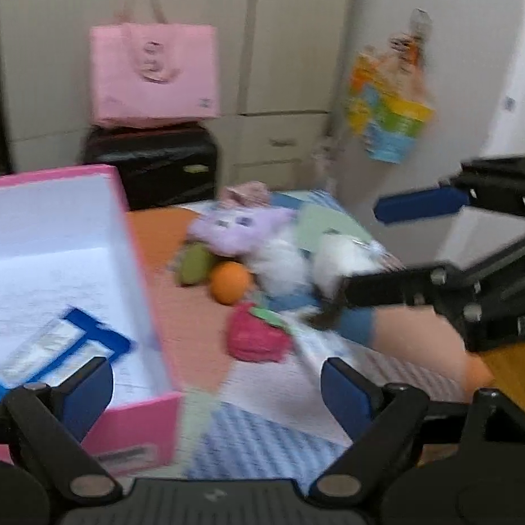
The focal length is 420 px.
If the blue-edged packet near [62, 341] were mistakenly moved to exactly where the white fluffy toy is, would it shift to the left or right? right
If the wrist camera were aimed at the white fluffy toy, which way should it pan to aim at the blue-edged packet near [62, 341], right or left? left
